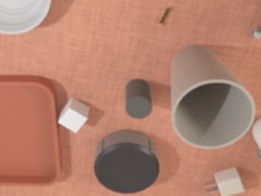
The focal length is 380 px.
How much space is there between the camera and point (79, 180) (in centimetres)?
54.4

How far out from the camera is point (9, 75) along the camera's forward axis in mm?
453

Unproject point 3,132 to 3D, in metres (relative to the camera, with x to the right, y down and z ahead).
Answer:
(-0.168, 0.045, 0.495)

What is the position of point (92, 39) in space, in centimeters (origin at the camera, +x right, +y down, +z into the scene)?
(-4.5, -6.7, 43.4)

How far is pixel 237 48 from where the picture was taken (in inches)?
17.41

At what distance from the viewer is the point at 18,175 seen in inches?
20.99

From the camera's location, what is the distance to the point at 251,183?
549mm

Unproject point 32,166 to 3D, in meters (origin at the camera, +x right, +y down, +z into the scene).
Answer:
(-0.136, 0.095, 0.526)

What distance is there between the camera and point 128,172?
0.490m

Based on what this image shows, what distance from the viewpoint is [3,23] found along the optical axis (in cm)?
40.2

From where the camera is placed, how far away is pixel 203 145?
14.87 inches

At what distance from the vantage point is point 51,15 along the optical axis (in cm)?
41.8
